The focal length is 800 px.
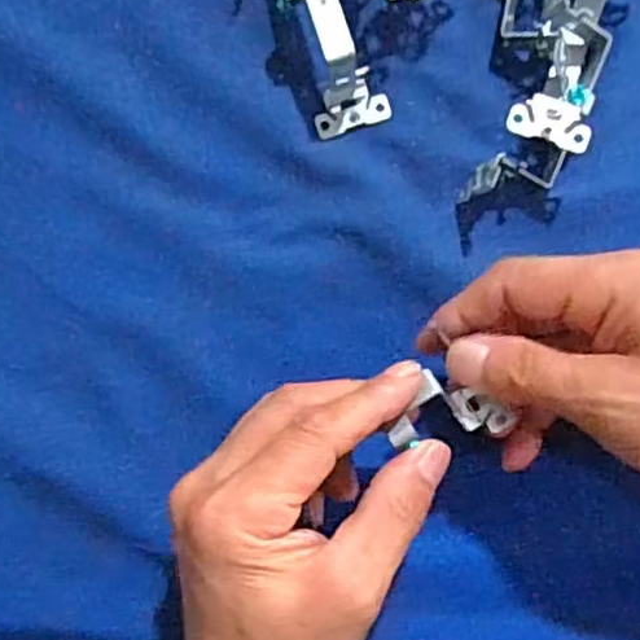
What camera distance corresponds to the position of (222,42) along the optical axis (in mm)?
379

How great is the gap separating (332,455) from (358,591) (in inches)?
1.80

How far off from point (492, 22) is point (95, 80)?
179 mm

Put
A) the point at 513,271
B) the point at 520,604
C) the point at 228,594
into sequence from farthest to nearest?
the point at 520,604
the point at 513,271
the point at 228,594

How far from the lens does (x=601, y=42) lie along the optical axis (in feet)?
1.17

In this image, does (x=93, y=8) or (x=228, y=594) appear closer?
(x=228, y=594)

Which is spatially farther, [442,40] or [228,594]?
[442,40]

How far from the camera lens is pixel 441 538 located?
330 millimetres

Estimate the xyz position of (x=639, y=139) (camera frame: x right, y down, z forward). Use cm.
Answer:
(13.7, -7.6, 35.2)

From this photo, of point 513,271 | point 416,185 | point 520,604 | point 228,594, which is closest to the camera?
point 228,594

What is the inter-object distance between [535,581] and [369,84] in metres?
0.23

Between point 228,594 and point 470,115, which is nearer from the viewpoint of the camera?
point 228,594

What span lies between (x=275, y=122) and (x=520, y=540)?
8.37 inches

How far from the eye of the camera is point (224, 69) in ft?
1.24

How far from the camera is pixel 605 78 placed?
35.8 cm

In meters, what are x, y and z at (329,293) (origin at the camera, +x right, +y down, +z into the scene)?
(0.005, -0.011, 0.353)

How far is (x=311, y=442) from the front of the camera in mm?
262

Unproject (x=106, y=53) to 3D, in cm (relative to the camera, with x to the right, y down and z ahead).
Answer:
(-9.5, -11.7, 38.2)

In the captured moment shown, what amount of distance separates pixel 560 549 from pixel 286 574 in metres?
0.14

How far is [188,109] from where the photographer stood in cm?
37.7

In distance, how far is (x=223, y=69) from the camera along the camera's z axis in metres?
0.38

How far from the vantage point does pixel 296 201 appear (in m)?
0.36
